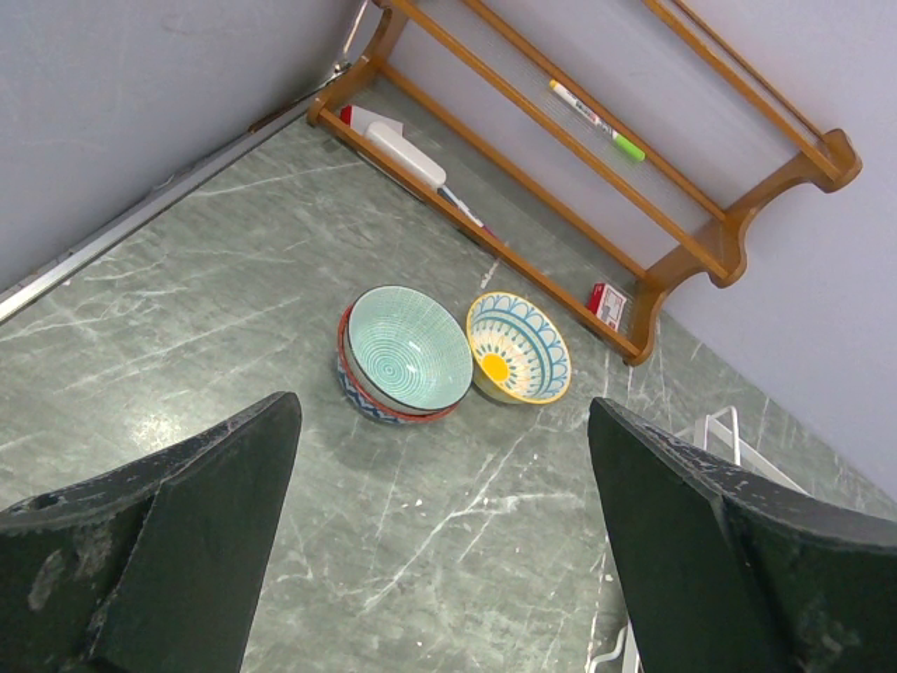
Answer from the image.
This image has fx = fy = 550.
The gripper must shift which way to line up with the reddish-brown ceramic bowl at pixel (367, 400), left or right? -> Left.
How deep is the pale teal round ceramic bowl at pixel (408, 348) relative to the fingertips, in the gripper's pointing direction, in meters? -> 0.210 meters.
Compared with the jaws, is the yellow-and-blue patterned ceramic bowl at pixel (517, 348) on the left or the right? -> Right.
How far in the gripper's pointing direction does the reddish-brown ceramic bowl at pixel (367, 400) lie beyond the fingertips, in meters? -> 0.151 meters.
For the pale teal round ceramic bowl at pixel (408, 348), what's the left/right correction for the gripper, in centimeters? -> 3.6 centimeters to the left.
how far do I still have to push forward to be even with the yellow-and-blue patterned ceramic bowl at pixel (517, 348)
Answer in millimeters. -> 285 millimeters.
